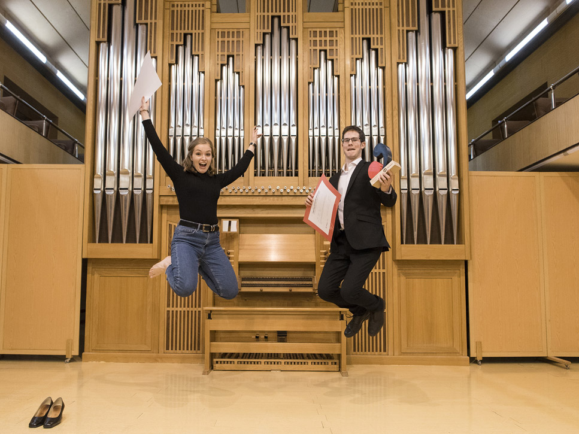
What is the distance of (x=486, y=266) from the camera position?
5518mm

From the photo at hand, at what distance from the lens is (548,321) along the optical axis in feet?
17.8

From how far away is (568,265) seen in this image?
5511 millimetres

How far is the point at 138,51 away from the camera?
18.7 ft

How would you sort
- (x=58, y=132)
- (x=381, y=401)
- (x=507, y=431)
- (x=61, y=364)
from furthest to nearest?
(x=58, y=132) > (x=61, y=364) > (x=381, y=401) > (x=507, y=431)

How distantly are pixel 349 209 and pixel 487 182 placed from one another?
106 inches

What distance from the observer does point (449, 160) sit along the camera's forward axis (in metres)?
5.52

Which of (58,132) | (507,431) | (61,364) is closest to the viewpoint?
(507,431)

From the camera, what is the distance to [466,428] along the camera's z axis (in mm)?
3105

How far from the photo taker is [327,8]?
314 inches

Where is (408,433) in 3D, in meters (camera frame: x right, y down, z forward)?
(0.77, 1.39, 3.03)

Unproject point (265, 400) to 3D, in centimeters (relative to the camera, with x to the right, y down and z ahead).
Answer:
(-19, 147, 376)

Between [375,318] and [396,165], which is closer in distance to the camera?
[396,165]

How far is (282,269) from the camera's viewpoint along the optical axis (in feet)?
18.5

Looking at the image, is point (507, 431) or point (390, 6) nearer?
point (507, 431)

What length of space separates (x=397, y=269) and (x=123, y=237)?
3.25 metres

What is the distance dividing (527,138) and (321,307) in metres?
3.61

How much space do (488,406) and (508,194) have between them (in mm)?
2814

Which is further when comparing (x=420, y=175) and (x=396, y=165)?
(x=420, y=175)

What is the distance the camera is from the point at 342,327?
5026 millimetres

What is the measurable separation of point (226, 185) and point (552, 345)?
4.22 m

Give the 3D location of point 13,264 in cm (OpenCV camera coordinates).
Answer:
(-322, 55, 545)

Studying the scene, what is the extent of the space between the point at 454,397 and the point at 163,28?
5.15 metres
